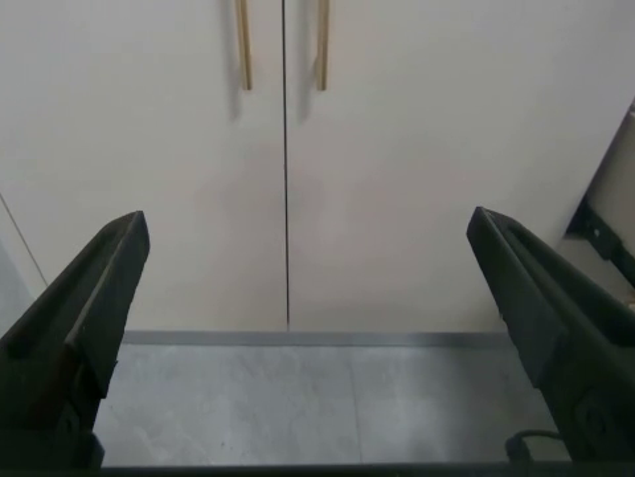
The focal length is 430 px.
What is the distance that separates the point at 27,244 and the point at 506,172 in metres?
0.70

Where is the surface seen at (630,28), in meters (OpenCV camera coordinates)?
(0.328, -0.221, 0.481)

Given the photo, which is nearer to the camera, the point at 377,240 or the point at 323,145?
the point at 323,145

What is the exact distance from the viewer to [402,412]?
0.78 metres

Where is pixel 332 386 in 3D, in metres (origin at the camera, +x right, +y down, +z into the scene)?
(0.026, 0.279, 0.810)

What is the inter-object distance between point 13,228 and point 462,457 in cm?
79.8

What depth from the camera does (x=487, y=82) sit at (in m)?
0.51

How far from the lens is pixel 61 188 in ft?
1.84

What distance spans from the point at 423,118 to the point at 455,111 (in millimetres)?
37

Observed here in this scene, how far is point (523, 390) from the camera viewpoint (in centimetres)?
82.6

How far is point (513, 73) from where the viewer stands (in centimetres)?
50.3

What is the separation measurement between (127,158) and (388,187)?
0.35m

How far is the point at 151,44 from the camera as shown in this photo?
1.496 feet

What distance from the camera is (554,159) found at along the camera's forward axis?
0.58 m

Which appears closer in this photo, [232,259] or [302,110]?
[302,110]

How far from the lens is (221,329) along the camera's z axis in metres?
0.76

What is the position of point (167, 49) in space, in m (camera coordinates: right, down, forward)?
(-0.166, -0.207, 0.461)

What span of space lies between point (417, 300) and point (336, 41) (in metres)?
0.44

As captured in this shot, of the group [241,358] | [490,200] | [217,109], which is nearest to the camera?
[217,109]

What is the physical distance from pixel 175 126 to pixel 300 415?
53.6cm

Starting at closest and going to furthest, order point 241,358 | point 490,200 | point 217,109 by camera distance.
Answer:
point 217,109 → point 490,200 → point 241,358

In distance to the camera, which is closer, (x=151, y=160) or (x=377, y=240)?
(x=151, y=160)

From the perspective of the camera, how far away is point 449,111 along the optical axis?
528 mm
